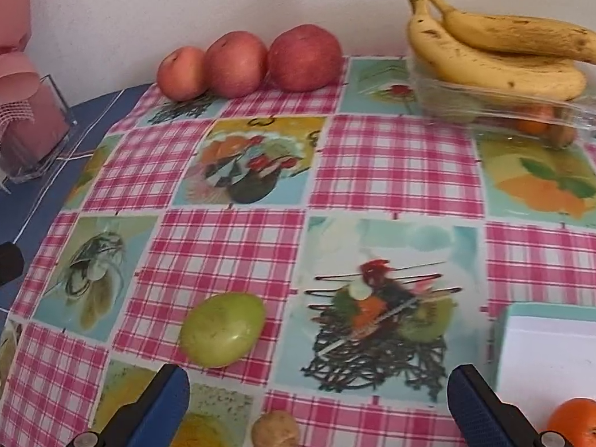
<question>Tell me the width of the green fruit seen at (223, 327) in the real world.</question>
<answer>3.6 centimetres</answer>
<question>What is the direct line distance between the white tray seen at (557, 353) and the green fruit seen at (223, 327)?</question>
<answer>19.1 centimetres</answer>
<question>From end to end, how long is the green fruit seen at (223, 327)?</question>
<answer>5.1 centimetres</answer>
